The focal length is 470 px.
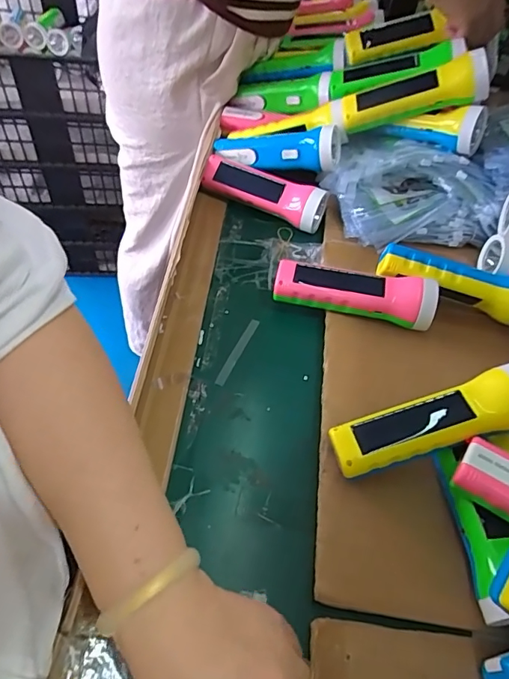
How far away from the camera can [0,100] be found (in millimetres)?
1013

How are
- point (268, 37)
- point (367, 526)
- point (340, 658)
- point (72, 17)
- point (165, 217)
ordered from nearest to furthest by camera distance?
point (340, 658) < point (367, 526) < point (268, 37) < point (165, 217) < point (72, 17)

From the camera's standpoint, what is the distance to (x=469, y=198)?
54.9cm

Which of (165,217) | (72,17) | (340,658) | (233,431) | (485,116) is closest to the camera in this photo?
(340,658)

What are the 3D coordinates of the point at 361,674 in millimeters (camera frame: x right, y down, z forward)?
(72, 225, 318)

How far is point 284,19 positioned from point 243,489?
0.60 meters

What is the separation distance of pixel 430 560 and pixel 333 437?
0.390 ft

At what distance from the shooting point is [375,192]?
55.8 cm

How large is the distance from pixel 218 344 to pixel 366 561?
24.3cm

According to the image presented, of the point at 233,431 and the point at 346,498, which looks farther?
the point at 233,431

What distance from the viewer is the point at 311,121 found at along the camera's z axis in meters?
0.59

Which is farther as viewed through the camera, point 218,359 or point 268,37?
point 268,37

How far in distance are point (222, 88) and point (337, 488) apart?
0.57 m

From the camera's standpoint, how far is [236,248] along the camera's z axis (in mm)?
580

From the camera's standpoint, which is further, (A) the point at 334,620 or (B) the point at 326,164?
(B) the point at 326,164

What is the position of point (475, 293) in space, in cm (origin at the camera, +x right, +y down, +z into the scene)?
(23.0, -4.8, 49.3)

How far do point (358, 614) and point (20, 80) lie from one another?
1.18 metres

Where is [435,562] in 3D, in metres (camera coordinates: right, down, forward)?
(0.141, 0.173, 0.368)

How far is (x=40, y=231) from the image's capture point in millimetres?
309

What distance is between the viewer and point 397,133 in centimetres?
57.8

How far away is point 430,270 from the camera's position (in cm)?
48.9

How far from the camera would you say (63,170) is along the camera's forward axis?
115.9 centimetres

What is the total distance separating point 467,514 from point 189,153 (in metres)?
0.62
